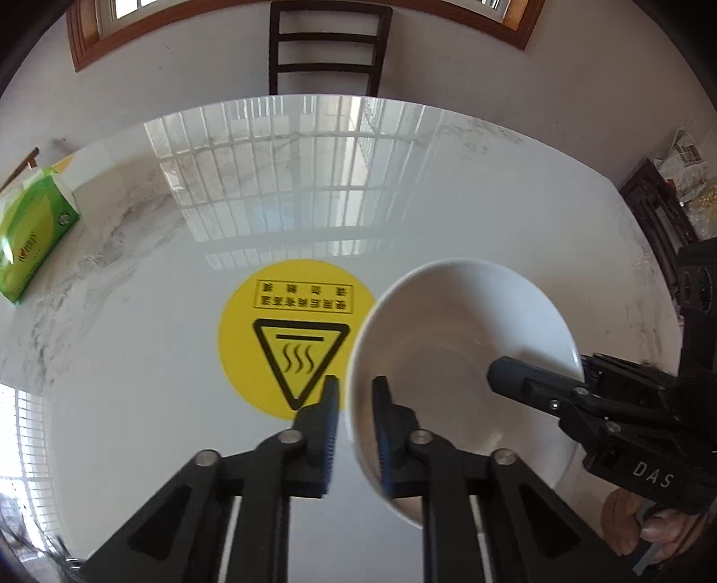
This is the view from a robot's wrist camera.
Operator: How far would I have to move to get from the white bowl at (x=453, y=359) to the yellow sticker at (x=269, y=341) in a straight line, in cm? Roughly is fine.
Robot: 10 cm
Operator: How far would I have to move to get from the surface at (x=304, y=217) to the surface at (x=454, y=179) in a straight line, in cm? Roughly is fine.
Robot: 15 cm
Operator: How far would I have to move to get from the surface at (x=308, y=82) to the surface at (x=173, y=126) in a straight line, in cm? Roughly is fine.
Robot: 63 cm
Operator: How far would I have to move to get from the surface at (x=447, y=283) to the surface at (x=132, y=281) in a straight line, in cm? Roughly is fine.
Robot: 20 cm
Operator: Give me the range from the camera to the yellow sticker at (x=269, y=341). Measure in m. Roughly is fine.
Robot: 0.15 m
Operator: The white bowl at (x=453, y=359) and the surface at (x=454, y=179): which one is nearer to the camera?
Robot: the white bowl at (x=453, y=359)
